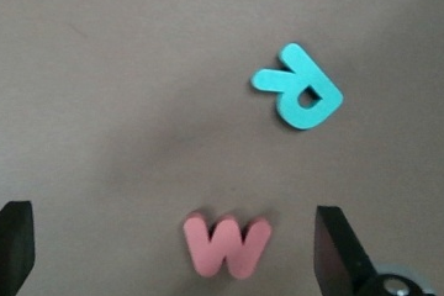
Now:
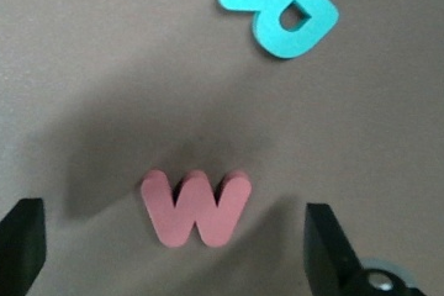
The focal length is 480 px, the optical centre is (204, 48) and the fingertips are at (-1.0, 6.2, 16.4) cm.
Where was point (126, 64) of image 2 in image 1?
[178, 127]
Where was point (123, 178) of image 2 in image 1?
[169, 218]
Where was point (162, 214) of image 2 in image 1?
[199, 249]
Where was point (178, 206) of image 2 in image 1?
[212, 243]
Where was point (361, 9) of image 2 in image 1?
[361, 94]
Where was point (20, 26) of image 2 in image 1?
[101, 94]
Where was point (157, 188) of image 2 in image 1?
[196, 227]
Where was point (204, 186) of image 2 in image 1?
[233, 228]
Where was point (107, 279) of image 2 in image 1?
out of view
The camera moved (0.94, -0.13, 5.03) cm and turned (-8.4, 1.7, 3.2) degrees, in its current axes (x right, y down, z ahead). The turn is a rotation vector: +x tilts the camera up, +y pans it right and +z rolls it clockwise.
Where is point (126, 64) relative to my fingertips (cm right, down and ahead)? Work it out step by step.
In image 1: (178, 127)
Lens distortion: small
Without the rotation = (178, 127) rotated by (8.4, -1.7, -3.2) degrees = (167, 58)
Shift in x = 167 - 126 = 41 px
Pixels from centre = 167 - 204 = -37 px
Depth = (focal length * move right - pixels from centre * move ahead) / shift = (480 * 0.94 - (-37) * 5.03) / 41 = (451.2 - (-186.11)) / 41 = 637.31 / 41 = 15.5 cm
Right of the camera = (x - centre x) * depth / focal length = (126 - 204) * 15.5 / 480 = -2.5 cm
Down from the camera = (y - centre y) * depth / focal length = (64 - 48) * 15.5 / 480 = 0.5 cm
From the fingertips = (right, down, depth) - fingertips = (-2.5, 0.5, 15.5) - (-1.0, 6.2, 16.4) = (-1.5, -5.7, -0.9) cm
Between the fingers? no
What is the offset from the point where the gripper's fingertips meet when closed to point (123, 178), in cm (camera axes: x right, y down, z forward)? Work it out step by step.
In image 1: (169, 218)
Lens distortion: small
Without the rotation = (169, 218) rotated by (8.4, -1.7, -3.2) degrees = (164, 144)
Shift in x = 164 - 123 = 41 px
Pixels from centre = 164 - 204 = -40 px
Depth = (focal length * move right - pixels from centre * move ahead) / shift = (480 * 0.94 - (-40) * 5.03) / 41 = (451.2 - (-201.2)) / 41 = 652.4 / 41 = 15.9 cm
Right of the camera = (x - centre x) * depth / focal length = (123 - 204) * 15.9 / 480 = -2.7 cm
Down from the camera = (y - centre y) * depth / focal length = (178 - 48) * 15.9 / 480 = 4.3 cm
From the fingertips = (right, down, depth) - fingertips = (-2.7, 4.3, 15.9) - (-1.0, 6.2, 16.4) = (-1.7, -1.9, -0.5) cm
Between the fingers? no
